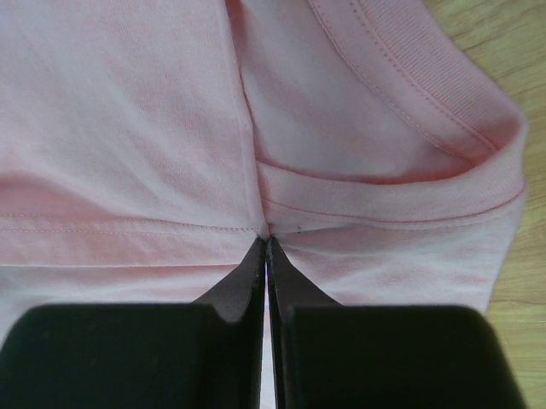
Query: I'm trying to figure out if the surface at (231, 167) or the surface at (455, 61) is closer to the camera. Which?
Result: surface at (455, 61)
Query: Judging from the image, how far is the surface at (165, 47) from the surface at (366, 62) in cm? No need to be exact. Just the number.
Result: 6
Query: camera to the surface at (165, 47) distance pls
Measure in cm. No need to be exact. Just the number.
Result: 10
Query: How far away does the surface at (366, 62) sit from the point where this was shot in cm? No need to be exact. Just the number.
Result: 9
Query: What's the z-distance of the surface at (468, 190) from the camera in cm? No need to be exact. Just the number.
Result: 10
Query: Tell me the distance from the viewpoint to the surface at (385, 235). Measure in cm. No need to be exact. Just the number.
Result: 12
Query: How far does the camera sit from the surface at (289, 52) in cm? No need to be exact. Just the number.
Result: 10
